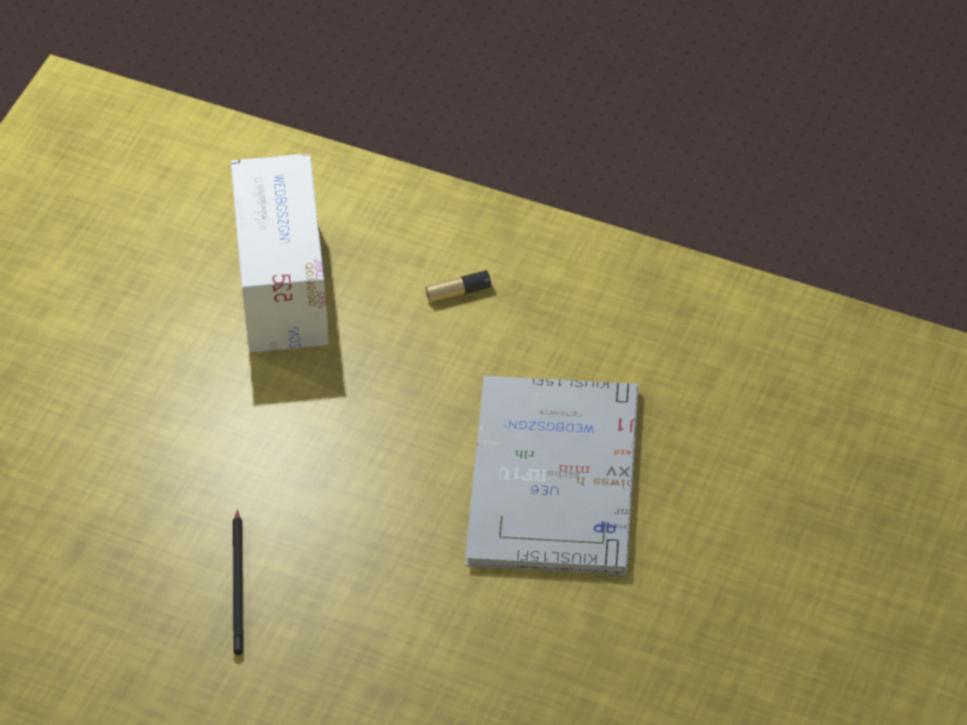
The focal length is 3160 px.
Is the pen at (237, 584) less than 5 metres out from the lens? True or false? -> true
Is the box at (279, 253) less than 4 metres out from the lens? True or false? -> true
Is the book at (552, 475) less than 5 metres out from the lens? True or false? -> true
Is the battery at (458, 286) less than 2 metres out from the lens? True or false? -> false
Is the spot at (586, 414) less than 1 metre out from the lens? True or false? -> false
